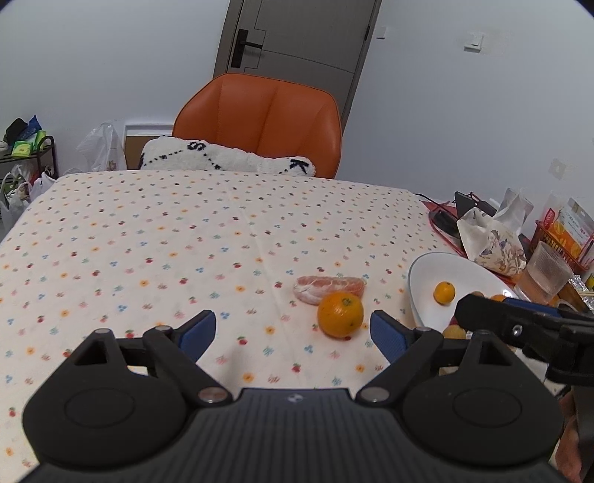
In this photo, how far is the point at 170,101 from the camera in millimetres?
1301

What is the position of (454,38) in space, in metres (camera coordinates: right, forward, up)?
(0.712, 0.799, 0.935)

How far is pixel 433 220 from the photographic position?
19.24 inches

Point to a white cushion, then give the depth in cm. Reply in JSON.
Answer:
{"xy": [227, 158], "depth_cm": 66.6}

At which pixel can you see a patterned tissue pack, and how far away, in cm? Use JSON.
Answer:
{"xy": [494, 238], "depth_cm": 34.6}

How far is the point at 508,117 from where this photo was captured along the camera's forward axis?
0.681 meters

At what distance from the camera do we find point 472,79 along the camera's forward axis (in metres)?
0.788

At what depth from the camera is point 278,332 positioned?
0.714 ft

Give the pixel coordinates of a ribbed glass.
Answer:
(545,275)

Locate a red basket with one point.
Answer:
(564, 241)

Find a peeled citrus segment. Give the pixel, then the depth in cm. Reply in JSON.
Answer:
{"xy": [329, 288], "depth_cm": 24.3}

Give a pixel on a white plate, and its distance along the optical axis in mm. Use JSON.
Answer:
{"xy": [468, 271], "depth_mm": 308}

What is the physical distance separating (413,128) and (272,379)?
1.321 meters

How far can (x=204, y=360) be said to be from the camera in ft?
0.591

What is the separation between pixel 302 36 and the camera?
126.4 centimetres

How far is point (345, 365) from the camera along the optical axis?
204 mm

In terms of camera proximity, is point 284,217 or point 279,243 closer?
point 279,243

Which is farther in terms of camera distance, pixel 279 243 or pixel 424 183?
pixel 424 183

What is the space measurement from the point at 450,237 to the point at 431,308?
9.58 inches

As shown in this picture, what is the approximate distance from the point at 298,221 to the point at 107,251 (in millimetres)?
239

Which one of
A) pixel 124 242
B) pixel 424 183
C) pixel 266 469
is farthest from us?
pixel 424 183

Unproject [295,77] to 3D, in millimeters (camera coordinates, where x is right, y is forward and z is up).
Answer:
(6, 1427, 1024)

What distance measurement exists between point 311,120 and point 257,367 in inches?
26.34
